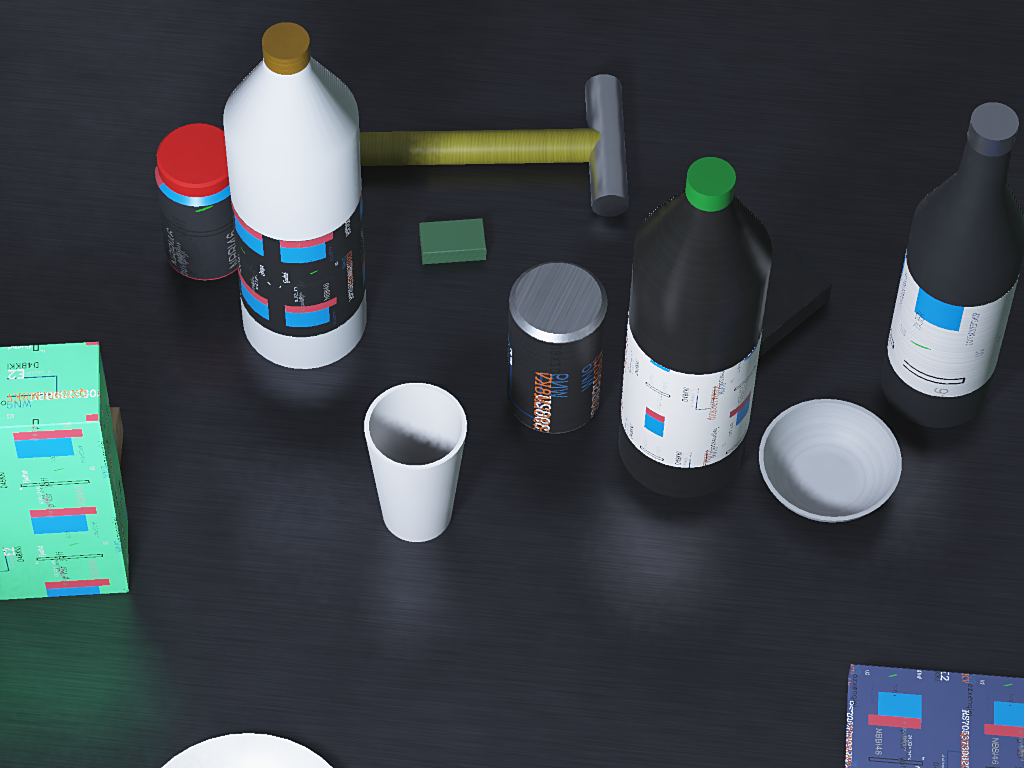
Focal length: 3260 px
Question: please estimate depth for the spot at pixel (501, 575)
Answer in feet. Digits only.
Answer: 7.2

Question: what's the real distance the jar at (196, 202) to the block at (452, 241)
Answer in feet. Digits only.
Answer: 0.6

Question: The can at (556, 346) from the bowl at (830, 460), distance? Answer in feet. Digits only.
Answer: 0.7

